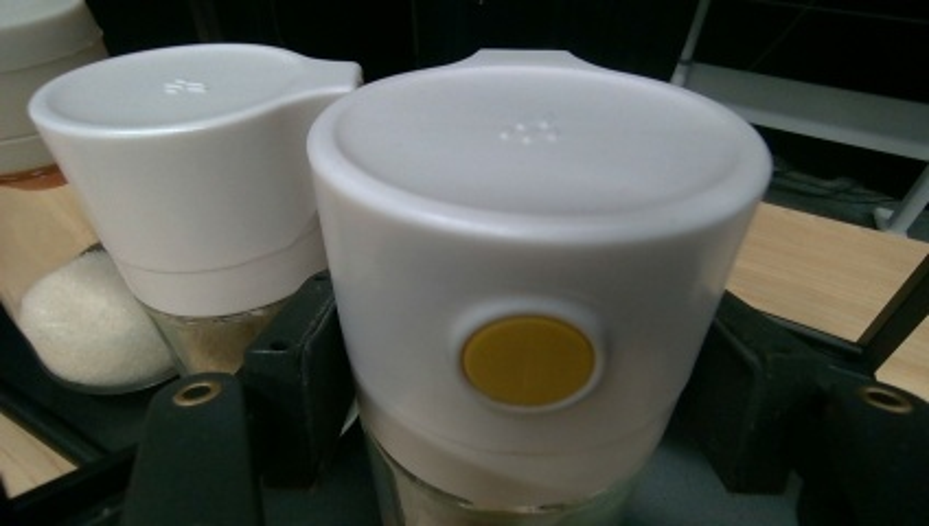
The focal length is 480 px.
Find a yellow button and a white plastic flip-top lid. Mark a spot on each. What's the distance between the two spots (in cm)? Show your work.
Yellow button: at (526, 353), depth ≈ 4.6 cm
White plastic flip-top lid: at (505, 126), depth ≈ 5.6 cm
Gap in the image plane ≈ 2.5 cm
Depth gap = 5.6 - 4.6 = 1.0 cm
Straight-line distance = √(gap in the image plane² + depth gap²) = √(2.5² + 1.0²) = 2.7 cm
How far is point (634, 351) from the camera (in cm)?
4.9
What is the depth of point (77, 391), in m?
0.185
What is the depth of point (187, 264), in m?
0.106
